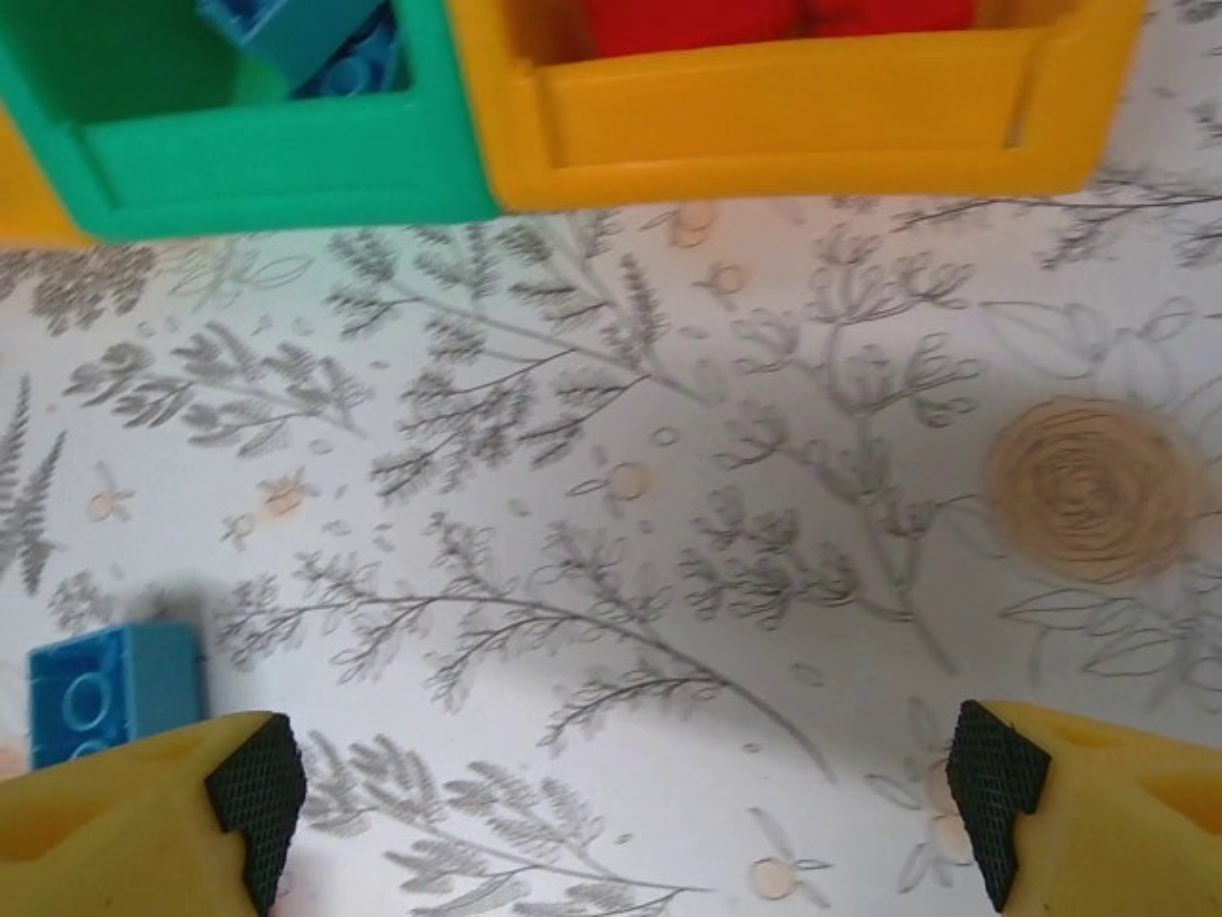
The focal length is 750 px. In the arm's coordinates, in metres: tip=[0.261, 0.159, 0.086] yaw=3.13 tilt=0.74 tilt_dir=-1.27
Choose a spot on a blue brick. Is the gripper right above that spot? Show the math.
Blue brick: at (367, 65)
Spot straight below the gripper: (714, 703)
Offset right in the picture ~ -0.078 m
Offset up in the picture ~ 0.159 m
Picture right, in the arm's axes = (cos(yaw), sin(yaw)) = (cos(3.13), sin(3.13)) = (-1.000, 0.012)
Picture up, in the arm's axes = (-sin(yaw), cos(yaw)) = (-0.012, -1.000)
Move = offset right * picture right + offset up * picture up = -0.078 * (-1.000, 0.012) + 0.159 * (-0.012, -1.000) = (0.076, -0.160) m
Goal = tip + move = (0.261, 0.159) + (0.076, -0.160) = (0.337, -0.001) m
Distance to move = sqrt(0.076**2 + (-0.160)**2) = 0.177 m
Lined up (within 0.02 m)? 0.177 >= 0.02, so no
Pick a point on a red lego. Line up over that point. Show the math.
Red lego: at (631, 27)
Spot straight below the gripper: (714, 703)
Offset right in the picture ~ -0.005 m
Offset up in the picture ~ 0.141 m
Picture right, in the arm's axes = (cos(yaw), sin(yaw)) = (cos(3.13), sin(3.13)) = (-1.000, 0.012)
Picture up, in the arm's axes = (-sin(yaw), cos(yaw)) = (-0.012, -1.000)
Move = offset right * picture right + offset up * picture up = -0.005 * (-1.000, 0.012) + 0.141 * (-0.012, -1.000) = (0.003, -0.141) m
Goal = tip + move = (0.261, 0.159) + (0.003, -0.141) = (0.264, 0.018) m
Distance to move = sqrt(0.003**2 + (-0.141)**2) = 0.141 m
Lined up to begin with (within 0.02 m)? 0.141 >= 0.02, so no
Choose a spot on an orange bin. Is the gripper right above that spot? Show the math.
Orange bin: at (999, 106)
Spot straight below the gripper: (714, 703)
Offset right in the picture ~ 0.063 m
Offset up in the picture ~ 0.105 m
Picture right, in the arm's axes = (cos(yaw), sin(yaw)) = (cos(3.13), sin(3.13)) = (-1.000, 0.012)
Picture up, in the arm's axes = (-sin(yaw), cos(yaw)) = (-0.012, -1.000)
Move = offset right * picture right + offset up * picture up = 0.063 * (-1.000, 0.012) + 0.105 * (-0.012, -1.000) = (-0.064, -0.104) m
Goal = tip + move = (0.261, 0.159) + (-0.064, -0.104) = (0.197, 0.055) m
Distance to move = sqrt((-0.064)**2 + (-0.104)**2) = 0.122 m
Lined up (within 0.02 m)? 0.122 >= 0.02, so no
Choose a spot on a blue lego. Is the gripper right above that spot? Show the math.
Blue lego: at (117, 686)
Spot straight below the gripper: (714, 703)
Offset right in the picture ~ -0.143 m
Offset up in the picture ~ 0.004 m
Picture right, in the arm's axes = (cos(yaw), sin(yaw)) = (cos(3.13), sin(3.13)) = (-1.000, 0.012)
Picture up, in the arm's axes = (-sin(yaw), cos(yaw)) = (-0.012, -1.000)
Move = offset right * picture right + offset up * picture up = -0.143 * (-1.000, 0.012) + 0.004 * (-0.012, -1.000) = (0.143, -0.006) m
Goal = tip + move = (0.261, 0.159) + (0.143, -0.006) = (0.404, 0.153) m
Distance to move = sqrt(0.143**2 + (-0.006)**2) = 0.143 m
Lined up (within 0.02 m)? 0.143 >= 0.02, so no
